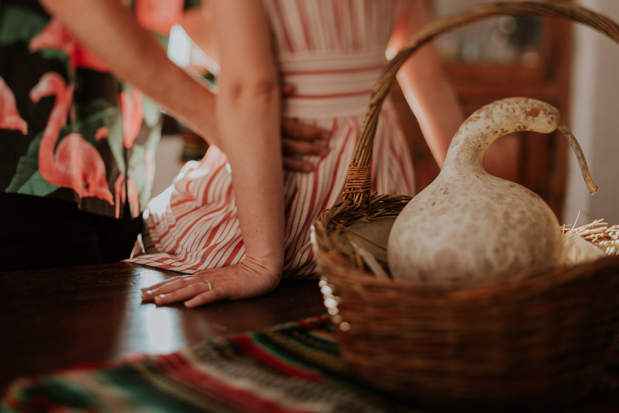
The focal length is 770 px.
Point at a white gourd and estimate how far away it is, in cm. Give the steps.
Location: (479, 209)
Edge pixels: (428, 283), (552, 107)
Span in pixels = sqrt((552 - 428)^2 + (283 - 107)^2) = 215 px
True span ≈ 23.0 cm
Distance = focal length * true span / span in pixels = 770 * 23.0 / 215 = 82.4 cm
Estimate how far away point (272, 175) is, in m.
1.128
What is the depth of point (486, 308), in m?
0.714
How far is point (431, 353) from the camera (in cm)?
73.0
